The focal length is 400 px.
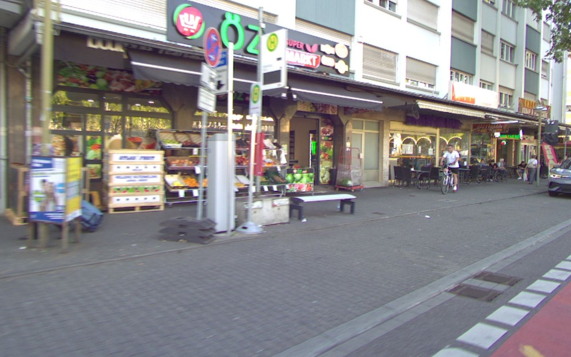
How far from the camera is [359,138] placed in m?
15.9

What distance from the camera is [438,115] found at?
19.5 m

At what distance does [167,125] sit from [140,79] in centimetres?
197

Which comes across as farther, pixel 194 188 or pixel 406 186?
pixel 406 186

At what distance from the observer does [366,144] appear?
16328mm

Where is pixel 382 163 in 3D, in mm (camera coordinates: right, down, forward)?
(4063, -591, 16984)

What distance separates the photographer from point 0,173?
25.3 feet

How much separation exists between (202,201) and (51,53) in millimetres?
3444

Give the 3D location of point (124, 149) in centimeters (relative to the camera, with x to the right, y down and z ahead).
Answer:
(-375, -66, 911)

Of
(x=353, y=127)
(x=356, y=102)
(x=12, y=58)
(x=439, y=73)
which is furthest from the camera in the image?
(x=439, y=73)

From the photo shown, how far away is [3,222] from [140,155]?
2811 millimetres

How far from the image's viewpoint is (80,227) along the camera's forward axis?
19.2ft

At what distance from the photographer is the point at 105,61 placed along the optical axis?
696 cm

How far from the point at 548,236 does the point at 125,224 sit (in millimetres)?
8084

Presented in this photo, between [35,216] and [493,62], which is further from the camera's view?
[493,62]

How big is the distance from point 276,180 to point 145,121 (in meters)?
7.57

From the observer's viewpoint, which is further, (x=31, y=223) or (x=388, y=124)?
(x=388, y=124)

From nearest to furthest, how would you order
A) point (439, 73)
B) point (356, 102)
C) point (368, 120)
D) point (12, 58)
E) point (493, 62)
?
point (12, 58)
point (356, 102)
point (368, 120)
point (439, 73)
point (493, 62)

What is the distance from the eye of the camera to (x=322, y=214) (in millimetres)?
9216

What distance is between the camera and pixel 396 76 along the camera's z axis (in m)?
17.5

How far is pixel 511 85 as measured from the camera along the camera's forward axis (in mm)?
26650

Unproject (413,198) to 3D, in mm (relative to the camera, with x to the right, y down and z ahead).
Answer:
(4032, 595, 12921)

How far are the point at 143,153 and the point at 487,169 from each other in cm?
1945
